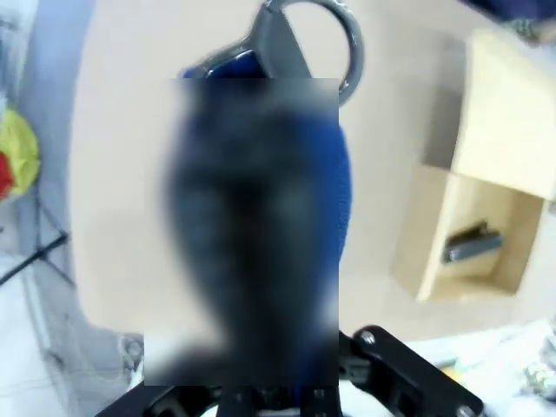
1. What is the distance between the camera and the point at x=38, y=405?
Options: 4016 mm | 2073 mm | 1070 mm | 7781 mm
1070 mm
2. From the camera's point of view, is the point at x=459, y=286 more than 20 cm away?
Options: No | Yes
Yes
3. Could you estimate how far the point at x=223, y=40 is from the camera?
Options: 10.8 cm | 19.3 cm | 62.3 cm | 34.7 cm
34.7 cm
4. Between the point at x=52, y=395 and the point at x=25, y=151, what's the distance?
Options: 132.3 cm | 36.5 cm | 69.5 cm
132.3 cm
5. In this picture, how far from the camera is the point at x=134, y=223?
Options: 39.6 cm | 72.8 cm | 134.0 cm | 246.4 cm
39.6 cm
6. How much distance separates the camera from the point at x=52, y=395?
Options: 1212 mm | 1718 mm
1212 mm
